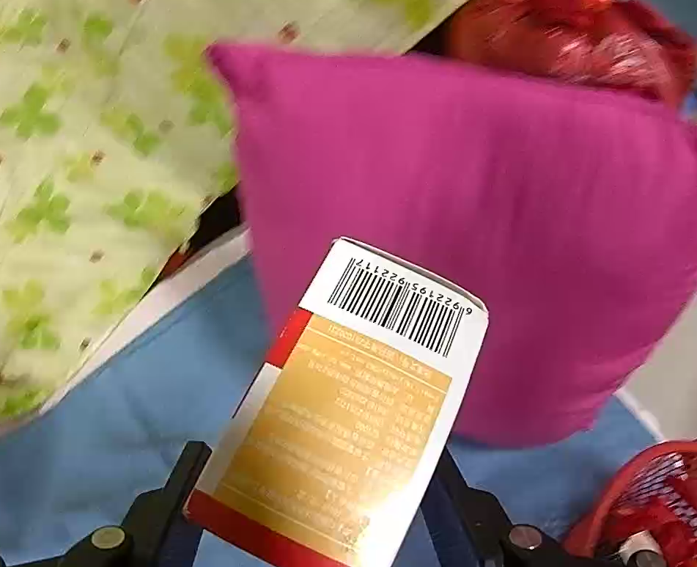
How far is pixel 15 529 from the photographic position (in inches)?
16.06

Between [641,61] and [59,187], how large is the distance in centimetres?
78.2

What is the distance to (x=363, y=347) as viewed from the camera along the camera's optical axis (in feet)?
0.340

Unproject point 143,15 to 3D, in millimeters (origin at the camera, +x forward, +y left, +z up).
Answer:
(435, 237, 335)

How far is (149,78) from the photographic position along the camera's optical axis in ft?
1.707

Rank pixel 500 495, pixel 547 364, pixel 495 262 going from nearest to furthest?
1. pixel 495 262
2. pixel 547 364
3. pixel 500 495

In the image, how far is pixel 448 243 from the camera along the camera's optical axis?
291 millimetres

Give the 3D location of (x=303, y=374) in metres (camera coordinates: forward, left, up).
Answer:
(0.099, 0.010, -0.020)

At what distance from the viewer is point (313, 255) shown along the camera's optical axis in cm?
34.0

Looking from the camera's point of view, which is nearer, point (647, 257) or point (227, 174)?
point (647, 257)

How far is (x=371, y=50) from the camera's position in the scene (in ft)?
1.367

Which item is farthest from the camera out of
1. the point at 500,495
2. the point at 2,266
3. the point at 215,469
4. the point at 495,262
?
the point at 2,266

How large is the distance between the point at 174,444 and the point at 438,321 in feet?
1.591

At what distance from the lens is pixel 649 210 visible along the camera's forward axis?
0.231 metres

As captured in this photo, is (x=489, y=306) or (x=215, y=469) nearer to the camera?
(x=215, y=469)

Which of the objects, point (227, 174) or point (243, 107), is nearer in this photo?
point (243, 107)

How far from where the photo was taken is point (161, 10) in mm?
429

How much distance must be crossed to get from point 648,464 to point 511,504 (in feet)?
0.530

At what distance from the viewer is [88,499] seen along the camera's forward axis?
449 millimetres

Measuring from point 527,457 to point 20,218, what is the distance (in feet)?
2.699

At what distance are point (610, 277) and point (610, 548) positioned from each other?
0.857ft

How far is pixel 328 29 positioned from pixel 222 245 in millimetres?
431

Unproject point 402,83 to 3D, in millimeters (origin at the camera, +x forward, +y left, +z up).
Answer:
(276, -37, 132)
